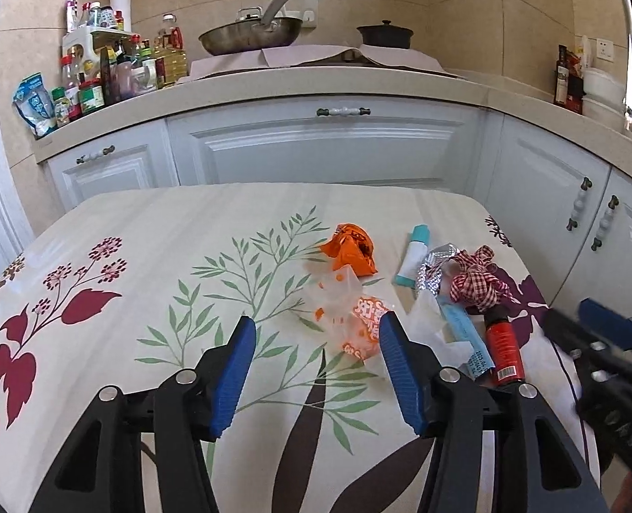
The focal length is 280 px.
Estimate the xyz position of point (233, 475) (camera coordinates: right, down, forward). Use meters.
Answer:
(-0.045, 0.121, 0.114)

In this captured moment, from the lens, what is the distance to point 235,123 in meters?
0.533

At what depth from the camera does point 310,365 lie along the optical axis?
0.175 metres

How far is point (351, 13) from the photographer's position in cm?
79.3

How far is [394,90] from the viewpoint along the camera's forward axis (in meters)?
0.521

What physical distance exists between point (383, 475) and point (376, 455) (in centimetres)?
1.4

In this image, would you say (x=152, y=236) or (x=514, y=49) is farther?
(x=514, y=49)

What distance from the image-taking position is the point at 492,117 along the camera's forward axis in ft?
1.879

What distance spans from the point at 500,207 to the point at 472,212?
417 millimetres

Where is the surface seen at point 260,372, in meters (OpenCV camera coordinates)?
(-0.036, 0.076, 0.171)

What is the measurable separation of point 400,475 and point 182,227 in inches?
13.24

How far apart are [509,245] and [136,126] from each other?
27.95 inches

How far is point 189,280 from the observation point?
0.244 meters

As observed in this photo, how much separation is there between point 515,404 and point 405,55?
2.757 feet

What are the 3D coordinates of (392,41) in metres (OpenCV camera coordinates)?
(0.237, -0.664, 0.654)

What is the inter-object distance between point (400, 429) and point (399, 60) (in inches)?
30.50

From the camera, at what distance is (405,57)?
60.2 cm

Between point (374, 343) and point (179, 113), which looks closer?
point (374, 343)

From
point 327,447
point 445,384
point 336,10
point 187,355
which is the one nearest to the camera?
point 445,384

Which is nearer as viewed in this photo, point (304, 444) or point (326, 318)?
point (304, 444)

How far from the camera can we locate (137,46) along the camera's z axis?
58.9 centimetres

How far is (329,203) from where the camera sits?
0.356 metres

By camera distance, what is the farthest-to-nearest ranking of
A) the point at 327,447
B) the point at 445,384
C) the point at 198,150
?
the point at 198,150
the point at 327,447
the point at 445,384
